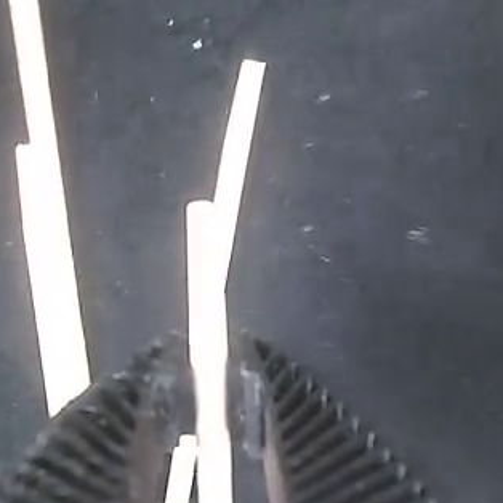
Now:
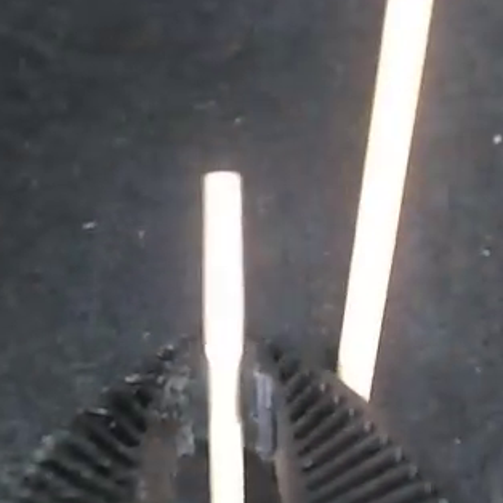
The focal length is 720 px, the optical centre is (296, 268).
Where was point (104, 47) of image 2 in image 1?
out of view
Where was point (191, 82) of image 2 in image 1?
out of view
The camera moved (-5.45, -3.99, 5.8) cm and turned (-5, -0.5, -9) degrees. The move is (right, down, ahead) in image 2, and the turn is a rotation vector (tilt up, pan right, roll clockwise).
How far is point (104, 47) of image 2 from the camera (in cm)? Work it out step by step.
Match in image 1: out of view, so can't triangulate
Depth by eye ≈ 9.4 cm
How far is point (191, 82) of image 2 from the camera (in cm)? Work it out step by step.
Match in image 1: out of view, so can't triangulate
Depth by eye ≈ 9.6 cm
